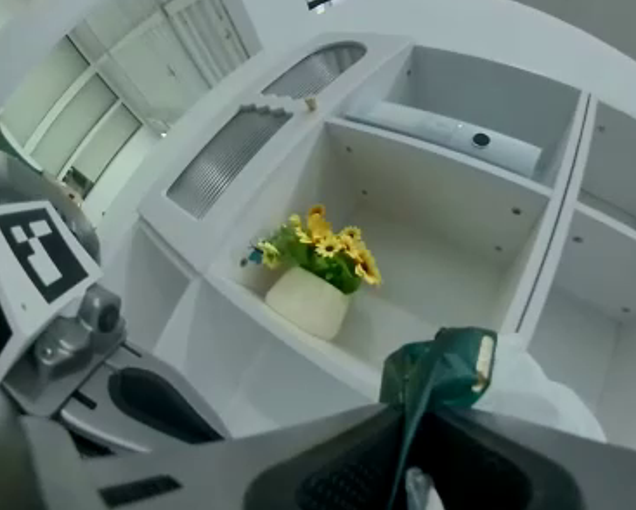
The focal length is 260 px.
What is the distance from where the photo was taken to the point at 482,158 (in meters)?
0.304

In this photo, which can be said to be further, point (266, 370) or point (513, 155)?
point (266, 370)

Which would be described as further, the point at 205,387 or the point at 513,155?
the point at 205,387

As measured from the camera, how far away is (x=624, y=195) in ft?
1.072

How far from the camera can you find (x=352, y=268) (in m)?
0.392

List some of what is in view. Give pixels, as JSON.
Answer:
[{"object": "pack", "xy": [434, 373]}]

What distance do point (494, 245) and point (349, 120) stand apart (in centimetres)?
35.2

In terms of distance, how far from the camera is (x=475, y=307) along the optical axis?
17.17 inches

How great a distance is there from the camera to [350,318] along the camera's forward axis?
530mm

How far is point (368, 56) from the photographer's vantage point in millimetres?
507

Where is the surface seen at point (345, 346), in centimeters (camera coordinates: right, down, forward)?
(4.9, 18.2, 51.0)

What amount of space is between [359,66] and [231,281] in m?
0.480

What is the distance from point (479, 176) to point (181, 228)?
47.2 centimetres

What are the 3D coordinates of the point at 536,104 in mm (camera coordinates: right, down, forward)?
(428, -344, 388)

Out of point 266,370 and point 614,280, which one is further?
point 266,370

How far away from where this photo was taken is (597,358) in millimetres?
281

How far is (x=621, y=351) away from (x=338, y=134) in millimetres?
682

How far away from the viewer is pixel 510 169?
280mm
